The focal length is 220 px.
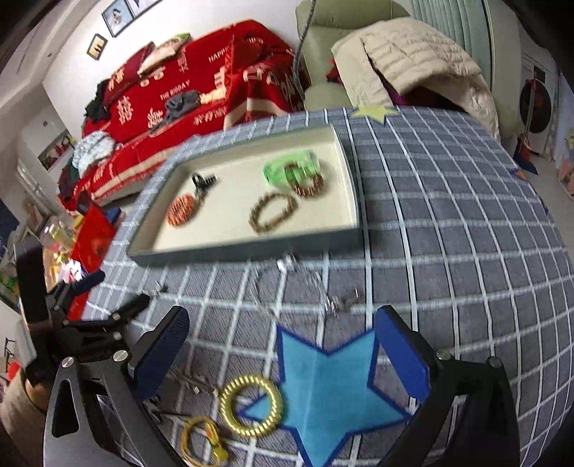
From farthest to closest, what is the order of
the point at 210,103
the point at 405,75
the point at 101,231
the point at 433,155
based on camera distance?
the point at 210,103, the point at 101,231, the point at 405,75, the point at 433,155

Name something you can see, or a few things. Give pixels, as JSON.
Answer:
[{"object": "gold ridged ring", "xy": [251, 404]}]

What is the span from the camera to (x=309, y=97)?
0.670 metres

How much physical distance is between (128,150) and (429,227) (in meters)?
1.744

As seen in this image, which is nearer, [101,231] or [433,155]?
[433,155]

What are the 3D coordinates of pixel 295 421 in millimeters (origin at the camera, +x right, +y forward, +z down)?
(11, 128, 133)

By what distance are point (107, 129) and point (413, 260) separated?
2652 mm

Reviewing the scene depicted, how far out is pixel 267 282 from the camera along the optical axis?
0.208 meters

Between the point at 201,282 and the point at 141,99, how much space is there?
2033mm

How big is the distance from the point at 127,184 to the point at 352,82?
1.561m

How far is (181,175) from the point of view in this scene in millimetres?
375

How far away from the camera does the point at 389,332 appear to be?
0.087m

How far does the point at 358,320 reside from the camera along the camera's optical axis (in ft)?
0.537

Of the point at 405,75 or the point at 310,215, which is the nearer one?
the point at 310,215

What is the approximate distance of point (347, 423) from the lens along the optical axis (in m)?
0.117

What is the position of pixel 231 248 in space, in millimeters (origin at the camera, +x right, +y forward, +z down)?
(-48, 211, 3)

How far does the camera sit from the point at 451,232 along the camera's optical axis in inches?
7.02

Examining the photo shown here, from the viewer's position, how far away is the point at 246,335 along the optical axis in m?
0.182
